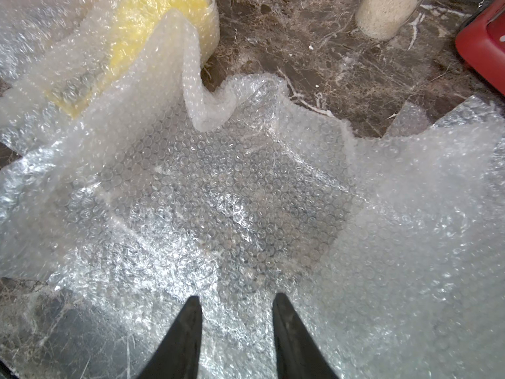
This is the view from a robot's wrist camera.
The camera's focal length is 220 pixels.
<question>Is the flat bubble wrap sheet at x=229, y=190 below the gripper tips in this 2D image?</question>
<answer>No.</answer>
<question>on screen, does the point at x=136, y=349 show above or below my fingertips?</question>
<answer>Below.</answer>
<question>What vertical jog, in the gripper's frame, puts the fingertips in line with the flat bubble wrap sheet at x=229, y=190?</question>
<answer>3.1 cm down.</answer>
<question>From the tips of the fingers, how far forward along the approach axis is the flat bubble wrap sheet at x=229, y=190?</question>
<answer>15.5 cm.</answer>
